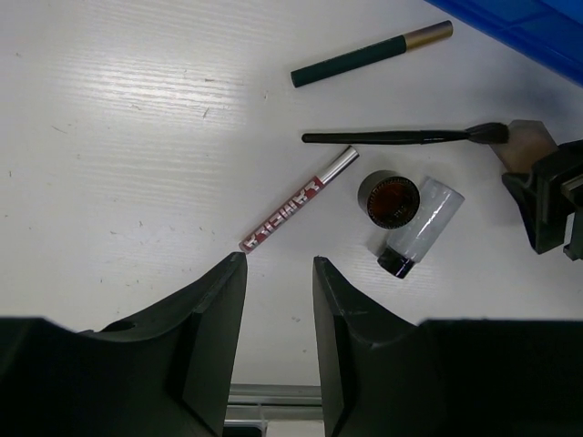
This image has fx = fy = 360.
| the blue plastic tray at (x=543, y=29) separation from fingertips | 0.259 m. |
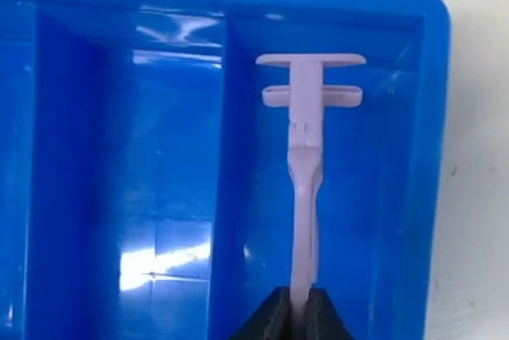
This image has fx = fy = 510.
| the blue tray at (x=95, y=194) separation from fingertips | 0.177 m. |
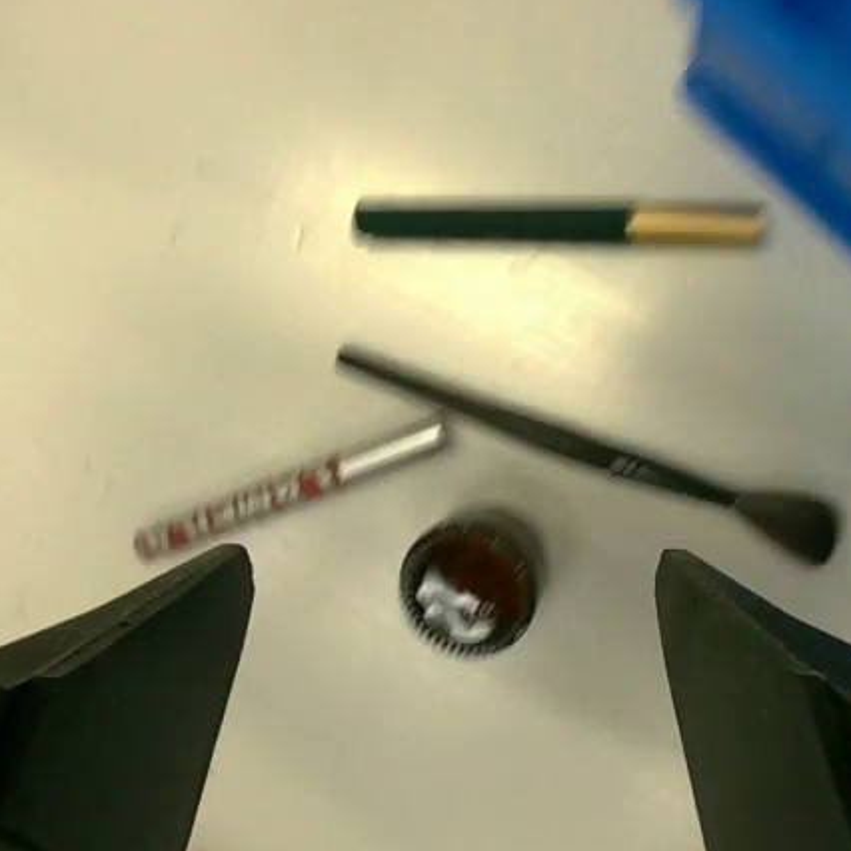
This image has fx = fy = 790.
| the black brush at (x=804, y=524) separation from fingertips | 0.139 m. |
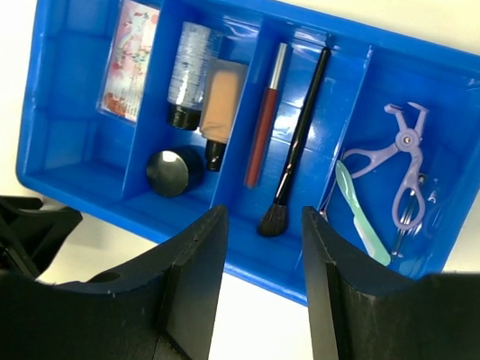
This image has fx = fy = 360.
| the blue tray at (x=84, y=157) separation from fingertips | 0.289 m. |
